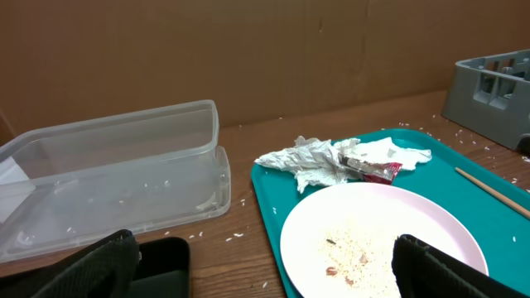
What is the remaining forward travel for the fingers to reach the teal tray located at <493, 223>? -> 16.0cm more.
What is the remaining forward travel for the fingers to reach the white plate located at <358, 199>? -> 19.9cm more.
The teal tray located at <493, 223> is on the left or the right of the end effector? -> My answer: right.
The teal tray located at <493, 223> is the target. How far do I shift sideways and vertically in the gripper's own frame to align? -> Shift 25.4cm to the right and 13.1cm down.
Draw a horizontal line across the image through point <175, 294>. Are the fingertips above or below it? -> In the image, the fingertips are above point <175, 294>.
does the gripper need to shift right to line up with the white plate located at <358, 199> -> yes
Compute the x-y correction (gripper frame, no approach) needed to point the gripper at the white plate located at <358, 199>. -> Move 11.3cm to the right and 12.8cm down.
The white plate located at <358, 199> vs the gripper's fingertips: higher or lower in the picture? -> In the picture, the white plate located at <358, 199> appears higher than the gripper's fingertips.
